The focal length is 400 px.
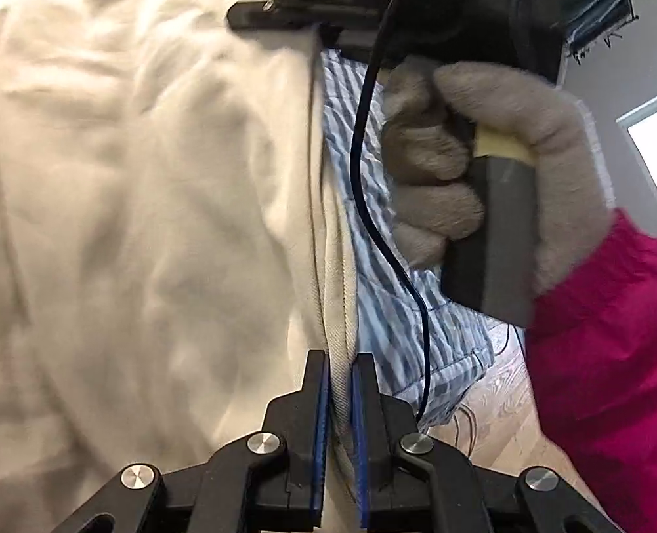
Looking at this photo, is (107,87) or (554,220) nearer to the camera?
(554,220)

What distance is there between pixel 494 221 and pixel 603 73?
356.4cm

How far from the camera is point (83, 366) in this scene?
148mm

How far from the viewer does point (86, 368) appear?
14.8 centimetres

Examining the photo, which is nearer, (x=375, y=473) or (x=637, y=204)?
(x=375, y=473)

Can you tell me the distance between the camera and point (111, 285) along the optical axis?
167mm

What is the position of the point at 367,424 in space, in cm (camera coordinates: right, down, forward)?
(0.9, 3.6, 8.7)

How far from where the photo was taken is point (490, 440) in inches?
40.30

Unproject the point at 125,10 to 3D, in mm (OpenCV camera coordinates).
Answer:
(-149, -185, 225)

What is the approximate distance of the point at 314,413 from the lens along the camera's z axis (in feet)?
0.30

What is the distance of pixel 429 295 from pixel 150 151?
0.27m

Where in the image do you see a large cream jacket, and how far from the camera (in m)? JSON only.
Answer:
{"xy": [40, 190], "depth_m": 0.155}

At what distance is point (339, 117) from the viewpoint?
0.37 metres

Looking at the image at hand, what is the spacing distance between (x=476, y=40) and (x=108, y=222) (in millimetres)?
181

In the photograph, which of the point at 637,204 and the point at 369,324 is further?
the point at 637,204

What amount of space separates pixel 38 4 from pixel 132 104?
122mm

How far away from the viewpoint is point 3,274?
0.14 meters

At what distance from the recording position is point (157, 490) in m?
0.06
